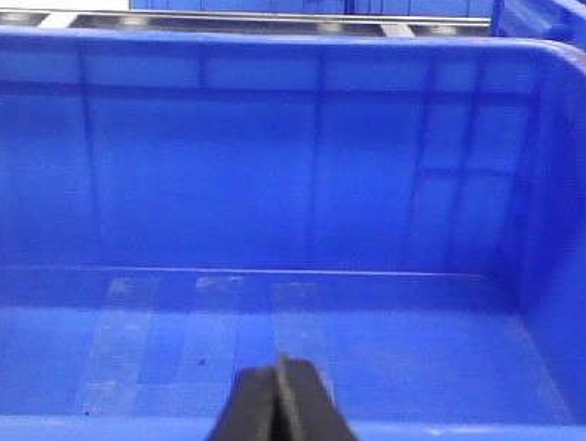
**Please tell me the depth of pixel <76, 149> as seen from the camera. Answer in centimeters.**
It's about 41.9 centimeters away.

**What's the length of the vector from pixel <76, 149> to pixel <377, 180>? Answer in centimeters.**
approx 17.7 centimeters

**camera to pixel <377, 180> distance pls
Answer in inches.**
17.1 inches.

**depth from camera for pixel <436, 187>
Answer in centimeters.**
About 43.6 centimeters from the camera.

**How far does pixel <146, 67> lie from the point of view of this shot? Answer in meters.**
Looks like 0.398 meters.

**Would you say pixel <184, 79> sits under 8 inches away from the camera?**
No

